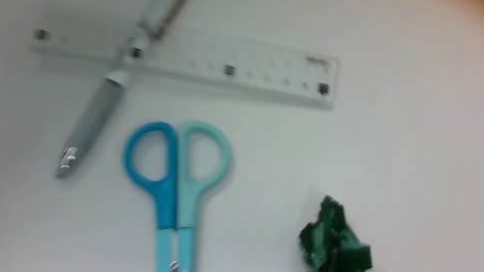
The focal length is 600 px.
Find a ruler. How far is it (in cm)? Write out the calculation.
Pixel: (267, 71)
Edges: (36, 28), (336, 84)
Apparent size = √((336 - 36)² + (84 - 28)²) = 305 px
Real size ≈ 15.9 cm
Distance = focal length · real size / apparent size = 600 · 15.9 / 305 = 31.3 cm
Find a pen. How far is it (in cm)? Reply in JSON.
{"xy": [164, 4], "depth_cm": 32.9}
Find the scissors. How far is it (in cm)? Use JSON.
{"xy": [175, 192], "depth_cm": 29.3}
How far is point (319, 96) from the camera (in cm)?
31.3
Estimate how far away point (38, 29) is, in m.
0.316
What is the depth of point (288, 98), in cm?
31.4
